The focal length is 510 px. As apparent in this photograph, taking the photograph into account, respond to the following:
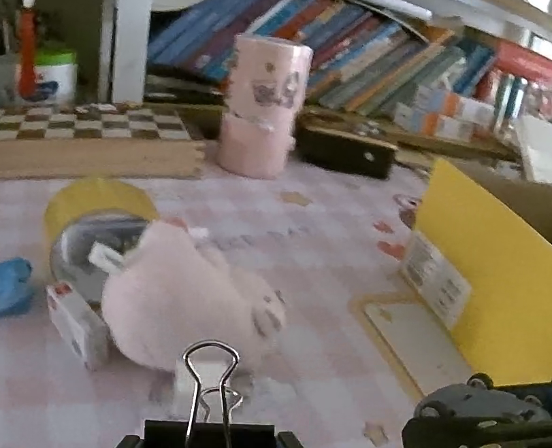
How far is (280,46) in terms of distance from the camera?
537mm

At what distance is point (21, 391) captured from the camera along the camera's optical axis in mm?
252

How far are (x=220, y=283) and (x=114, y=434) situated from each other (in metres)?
0.10

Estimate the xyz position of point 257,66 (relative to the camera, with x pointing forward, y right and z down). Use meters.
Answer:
(0.545, -0.017, -0.174)

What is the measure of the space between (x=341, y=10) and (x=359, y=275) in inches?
19.58

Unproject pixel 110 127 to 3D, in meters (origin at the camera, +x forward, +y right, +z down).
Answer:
(0.540, -0.179, -0.112)

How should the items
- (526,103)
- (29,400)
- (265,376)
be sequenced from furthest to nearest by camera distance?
(526,103) > (265,376) > (29,400)

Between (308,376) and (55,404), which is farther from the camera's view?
(308,376)

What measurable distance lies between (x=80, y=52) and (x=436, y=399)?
31.78 inches

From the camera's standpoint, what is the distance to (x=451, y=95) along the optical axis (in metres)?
0.82

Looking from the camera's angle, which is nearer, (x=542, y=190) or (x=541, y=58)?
(x=542, y=190)

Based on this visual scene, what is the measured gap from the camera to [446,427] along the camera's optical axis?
166 mm

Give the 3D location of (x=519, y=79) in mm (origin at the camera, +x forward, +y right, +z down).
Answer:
(908, 485, -304)

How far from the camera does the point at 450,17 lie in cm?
91.3

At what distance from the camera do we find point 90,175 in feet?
1.69

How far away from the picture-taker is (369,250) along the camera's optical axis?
49.1 cm

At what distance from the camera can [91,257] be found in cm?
25.4

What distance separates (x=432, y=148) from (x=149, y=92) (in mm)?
472

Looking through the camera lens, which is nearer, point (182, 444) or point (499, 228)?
point (182, 444)

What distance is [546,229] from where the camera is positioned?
19.41 inches

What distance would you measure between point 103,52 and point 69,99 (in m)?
0.08

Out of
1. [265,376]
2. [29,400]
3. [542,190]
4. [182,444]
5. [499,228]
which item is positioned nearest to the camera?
[182,444]

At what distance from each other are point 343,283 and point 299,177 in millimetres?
229
